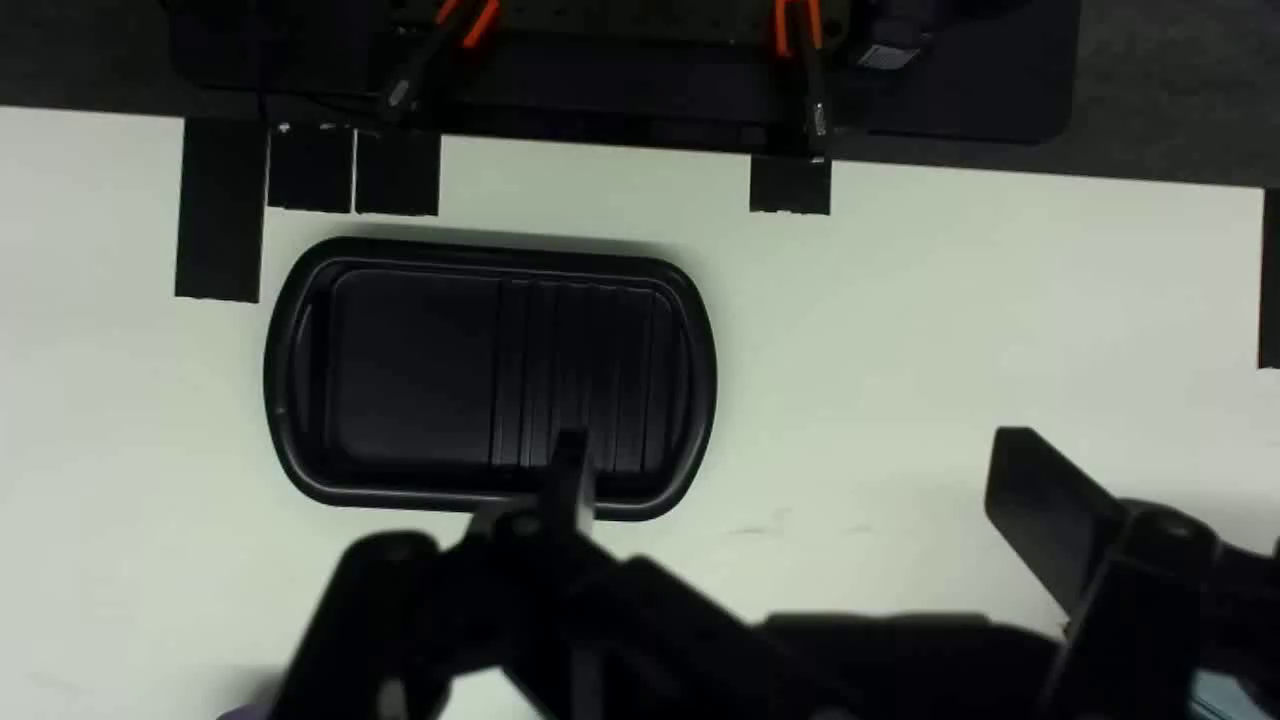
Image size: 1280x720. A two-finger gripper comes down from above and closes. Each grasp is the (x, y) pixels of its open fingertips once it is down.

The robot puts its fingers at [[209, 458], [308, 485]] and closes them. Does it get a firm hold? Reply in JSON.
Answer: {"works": false, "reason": "finger_hits_object"}

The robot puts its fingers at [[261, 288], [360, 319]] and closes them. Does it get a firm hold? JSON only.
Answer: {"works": true}

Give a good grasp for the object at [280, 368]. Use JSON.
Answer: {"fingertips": [[496, 463], [496, 512]]}

